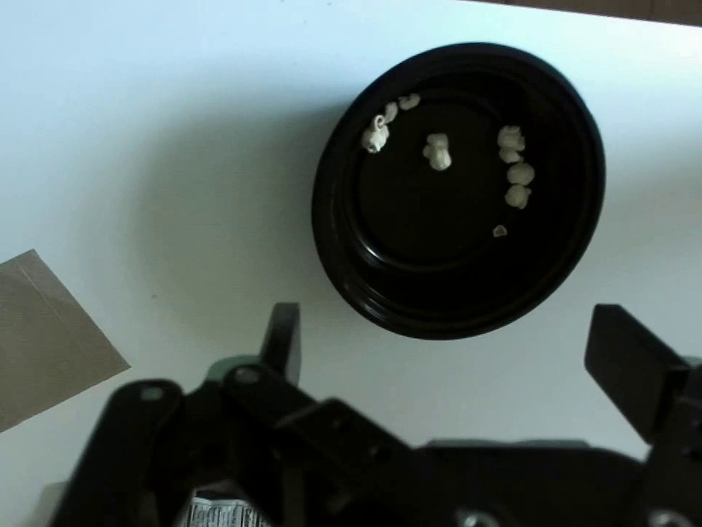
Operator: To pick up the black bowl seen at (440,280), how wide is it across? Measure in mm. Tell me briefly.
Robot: I'd say 175 millimeters.
